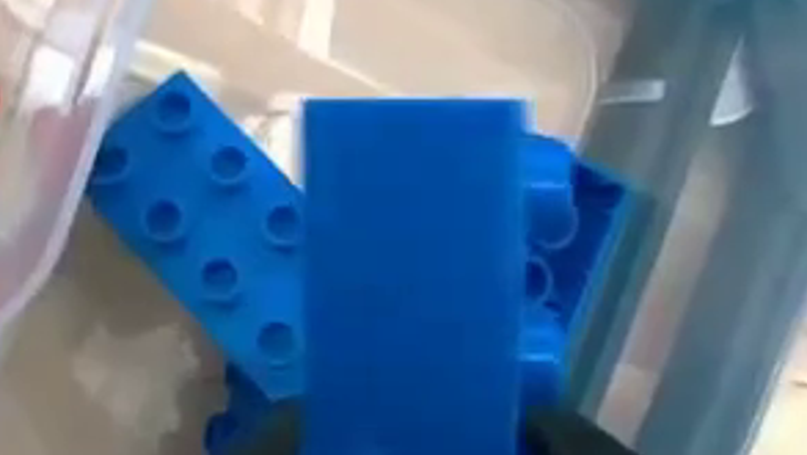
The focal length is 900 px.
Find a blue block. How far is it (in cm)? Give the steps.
Location: (414, 161)
Endpoints: (304, 435), (516, 437)
Span in the image = sqrt((516 - 304)^2 + (437 - 435)^2) = 212 px
Real span ≈ 1.9 cm
Distance = focal length * real span / span in the image = 900 * 1.9 / 212 = 8.1 cm
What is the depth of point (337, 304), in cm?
8.0
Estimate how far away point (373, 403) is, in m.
0.080
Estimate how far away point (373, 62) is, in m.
0.223
